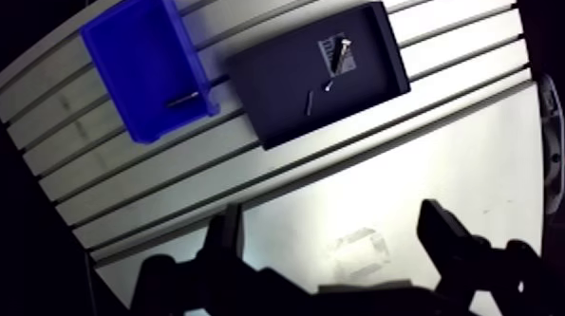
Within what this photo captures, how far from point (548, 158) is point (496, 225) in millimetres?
158

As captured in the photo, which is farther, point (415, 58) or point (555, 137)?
point (555, 137)

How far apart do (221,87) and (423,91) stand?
27.9cm

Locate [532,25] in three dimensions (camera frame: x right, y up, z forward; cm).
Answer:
(122.4, 65.6, 138.8)

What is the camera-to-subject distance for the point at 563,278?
212.8 cm

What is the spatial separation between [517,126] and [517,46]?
0.129 metres

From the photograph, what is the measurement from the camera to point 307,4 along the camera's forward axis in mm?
429

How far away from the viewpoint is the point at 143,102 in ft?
1.442

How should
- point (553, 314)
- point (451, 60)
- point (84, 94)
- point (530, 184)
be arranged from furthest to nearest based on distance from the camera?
point (530, 184), point (451, 60), point (84, 94), point (553, 314)

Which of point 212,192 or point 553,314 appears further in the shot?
point 212,192

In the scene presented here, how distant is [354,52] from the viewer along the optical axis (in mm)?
451

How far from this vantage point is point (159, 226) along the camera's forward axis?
0.529 meters

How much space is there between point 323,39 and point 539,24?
163.0 cm

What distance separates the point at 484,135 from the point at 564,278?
8.886ft

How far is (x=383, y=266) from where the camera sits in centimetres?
57.8

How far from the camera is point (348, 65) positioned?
0.457m

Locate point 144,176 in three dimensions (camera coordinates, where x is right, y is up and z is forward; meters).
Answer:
(-0.197, -0.027, 0.496)

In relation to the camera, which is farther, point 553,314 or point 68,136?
point 68,136

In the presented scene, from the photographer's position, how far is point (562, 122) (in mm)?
487

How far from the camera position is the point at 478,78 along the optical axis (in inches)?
19.00

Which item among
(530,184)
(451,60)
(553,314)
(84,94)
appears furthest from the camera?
(530,184)

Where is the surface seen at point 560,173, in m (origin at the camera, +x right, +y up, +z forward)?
(0.515, -0.023, 0.528)

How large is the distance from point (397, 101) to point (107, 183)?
434mm
